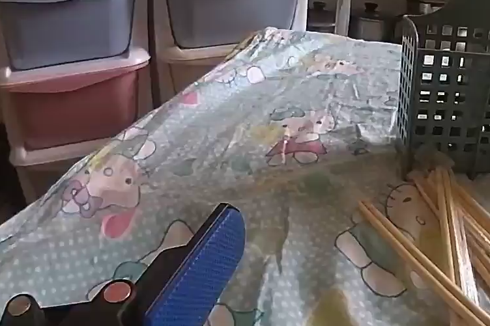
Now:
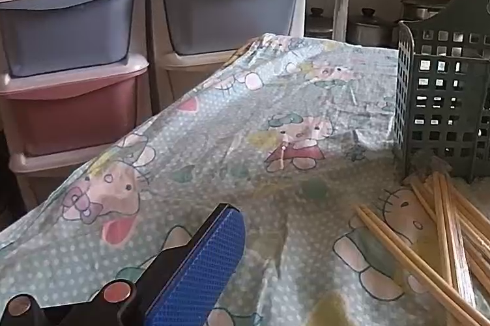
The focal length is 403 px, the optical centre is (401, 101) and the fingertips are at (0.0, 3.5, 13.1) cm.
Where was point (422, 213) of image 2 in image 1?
[425, 209]
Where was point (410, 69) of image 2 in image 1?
[414, 64]
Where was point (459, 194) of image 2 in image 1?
[462, 190]
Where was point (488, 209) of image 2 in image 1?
out of view
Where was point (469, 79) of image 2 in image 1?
[473, 74]
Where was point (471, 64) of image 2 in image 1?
[475, 59]
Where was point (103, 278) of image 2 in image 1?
[102, 273]
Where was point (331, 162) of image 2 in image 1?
[334, 156]
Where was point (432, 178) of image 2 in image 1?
[435, 173]
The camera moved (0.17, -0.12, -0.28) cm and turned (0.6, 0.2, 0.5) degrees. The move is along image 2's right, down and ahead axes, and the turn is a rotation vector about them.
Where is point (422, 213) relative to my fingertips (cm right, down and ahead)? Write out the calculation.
Same point in image 1: (425, 209)
Lens distortion: small
Without the rotation = (425, 209) rotated by (-0.6, -0.2, -0.5) degrees = (425, 213)
Parallax in x = 425 - 422 = 3 px, too small to triangulate
Depth ≈ 28.0 cm
Right of the camera ≈ 1.5 cm
Down from the camera ≈ 8.0 cm
Offset = (right, down, depth) - fingertips = (1.5, 8.0, 28.0) - (0.0, 3.5, 13.1) = (1.5, 4.5, 14.9) cm
Would closing now pinch that exact spot? no
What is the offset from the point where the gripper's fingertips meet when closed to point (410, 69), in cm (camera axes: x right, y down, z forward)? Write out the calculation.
Same point in image 1: (414, 64)
Lens distortion: small
Without the rotation = (414, 64) rotated by (-0.6, -0.2, -0.5) degrees = (412, 68)
Parallax in x = 412 - 410 = 2 px, too small to triangulate
Depth ≈ 29.7 cm
Right of the camera = (x - centre x) * depth / focal length = (410 - 401) * 29.7 / 403 = 0.7 cm
Down from the camera = (y - centre y) * depth / focal length = (69 - 101) * 29.7 / 403 = -2.4 cm
Offset = (right, down, depth) - fingertips = (0.7, -2.4, 29.7) - (0.0, 3.5, 13.1) = (0.7, -5.9, 16.6) cm
Would closing now pinch that exact spot? no
